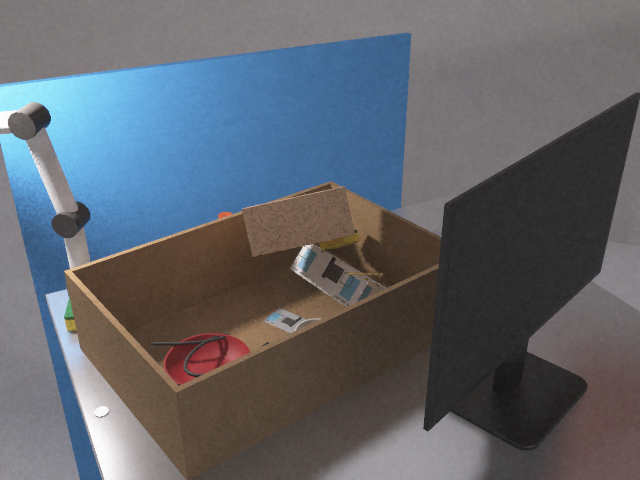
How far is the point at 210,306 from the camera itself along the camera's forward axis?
142.3cm

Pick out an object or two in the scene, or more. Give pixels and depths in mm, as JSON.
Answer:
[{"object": "card", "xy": [284, 320], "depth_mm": 1380}, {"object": "monitor", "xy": [522, 279], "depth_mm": 1029}]

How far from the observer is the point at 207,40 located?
3.86 metres

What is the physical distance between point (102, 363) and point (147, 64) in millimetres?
3162

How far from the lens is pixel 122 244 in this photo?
1.80 meters

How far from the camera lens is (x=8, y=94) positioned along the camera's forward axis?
1.52 m

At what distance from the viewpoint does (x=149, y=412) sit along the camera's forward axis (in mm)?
1080

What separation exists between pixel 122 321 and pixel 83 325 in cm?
10.5

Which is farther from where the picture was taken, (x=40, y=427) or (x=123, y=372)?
(x=40, y=427)

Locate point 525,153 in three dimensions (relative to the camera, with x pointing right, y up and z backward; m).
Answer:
(1.028, 0.433, -3.531)

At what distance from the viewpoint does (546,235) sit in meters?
1.04

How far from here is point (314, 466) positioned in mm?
1060

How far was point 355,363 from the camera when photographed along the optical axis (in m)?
1.19

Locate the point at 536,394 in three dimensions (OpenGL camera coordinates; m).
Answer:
(0.363, -0.259, -1.184)

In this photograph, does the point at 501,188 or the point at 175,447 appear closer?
the point at 501,188

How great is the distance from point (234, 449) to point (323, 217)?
42.2cm

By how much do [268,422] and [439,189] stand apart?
9.300ft

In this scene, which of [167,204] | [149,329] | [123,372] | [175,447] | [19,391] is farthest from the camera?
[19,391]
